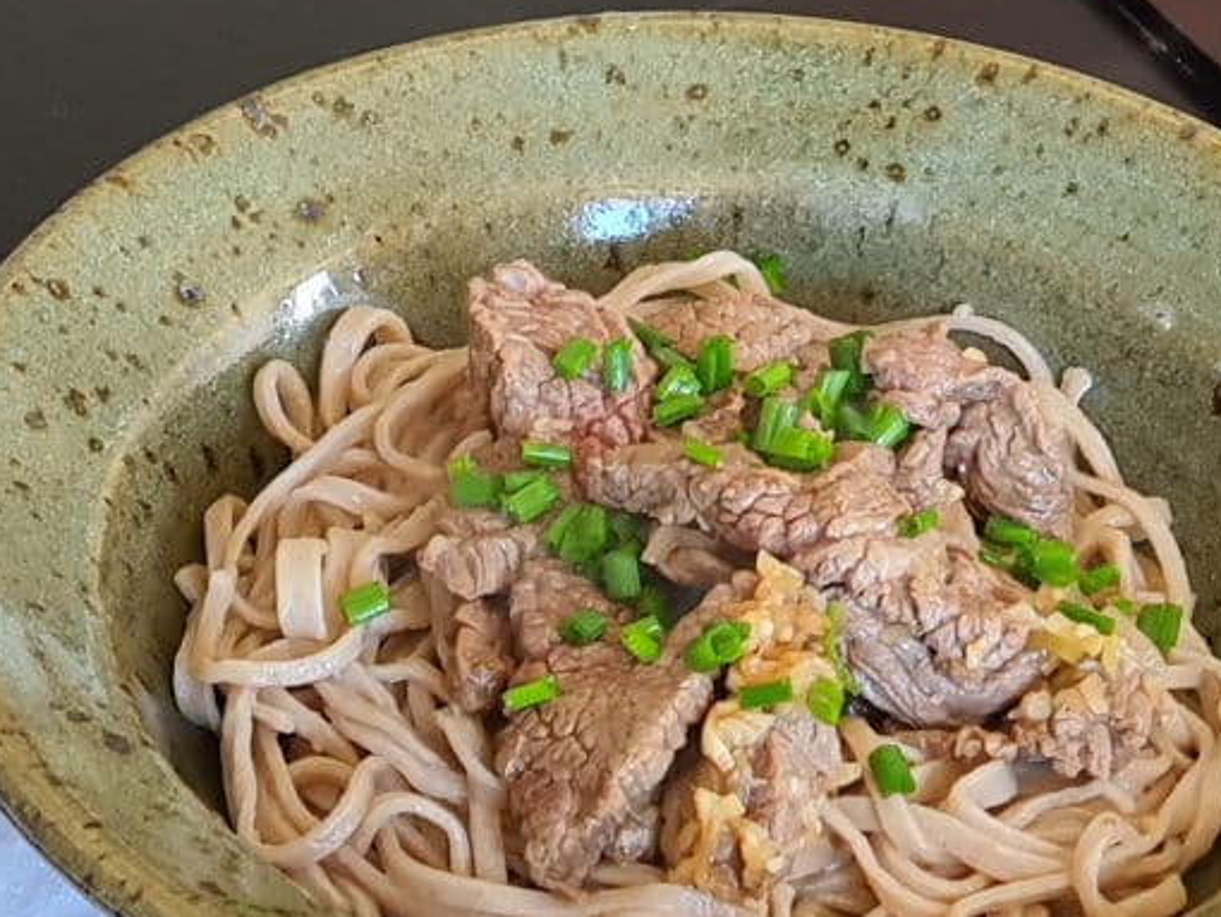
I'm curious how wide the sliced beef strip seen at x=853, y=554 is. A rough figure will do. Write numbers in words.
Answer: Three centimetres.
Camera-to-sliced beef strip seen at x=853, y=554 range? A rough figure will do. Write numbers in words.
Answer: Forty-seven centimetres.
